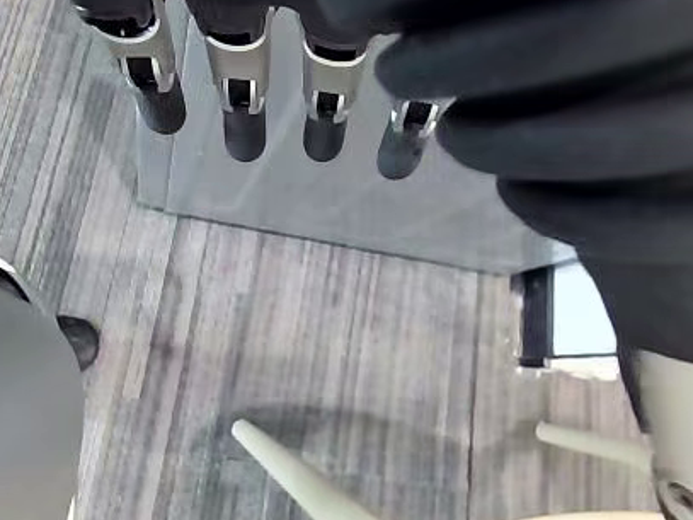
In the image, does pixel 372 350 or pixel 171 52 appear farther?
pixel 372 350

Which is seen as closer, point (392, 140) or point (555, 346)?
point (392, 140)

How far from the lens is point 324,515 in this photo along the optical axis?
15.81 inches

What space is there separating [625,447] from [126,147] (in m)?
0.732

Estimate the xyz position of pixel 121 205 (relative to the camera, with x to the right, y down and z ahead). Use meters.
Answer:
(-0.263, -0.065, 0.607)

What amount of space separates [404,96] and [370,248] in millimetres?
601

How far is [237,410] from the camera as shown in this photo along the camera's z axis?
0.625 metres

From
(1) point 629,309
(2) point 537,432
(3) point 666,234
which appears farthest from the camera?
(2) point 537,432

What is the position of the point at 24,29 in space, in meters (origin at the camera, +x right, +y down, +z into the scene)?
(-0.376, -0.269, 0.595)

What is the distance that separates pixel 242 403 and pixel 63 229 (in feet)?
0.932

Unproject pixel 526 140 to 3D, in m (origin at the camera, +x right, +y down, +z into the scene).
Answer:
(0.023, -0.015, 0.064)

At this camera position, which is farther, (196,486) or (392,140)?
(196,486)

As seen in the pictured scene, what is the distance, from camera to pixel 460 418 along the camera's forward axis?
0.708 m

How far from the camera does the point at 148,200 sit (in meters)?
0.615

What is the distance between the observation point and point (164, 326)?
609 millimetres

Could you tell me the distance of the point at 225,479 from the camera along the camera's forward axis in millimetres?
613

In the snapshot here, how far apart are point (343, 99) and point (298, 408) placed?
54.4cm

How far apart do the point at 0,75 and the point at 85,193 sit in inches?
6.40

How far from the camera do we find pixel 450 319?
2.371ft

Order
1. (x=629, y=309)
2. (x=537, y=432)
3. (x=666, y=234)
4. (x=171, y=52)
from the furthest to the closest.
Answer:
(x=537, y=432) → (x=171, y=52) → (x=629, y=309) → (x=666, y=234)

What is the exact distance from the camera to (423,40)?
64 mm

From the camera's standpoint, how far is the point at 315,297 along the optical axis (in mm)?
673

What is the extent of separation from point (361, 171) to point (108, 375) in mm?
369
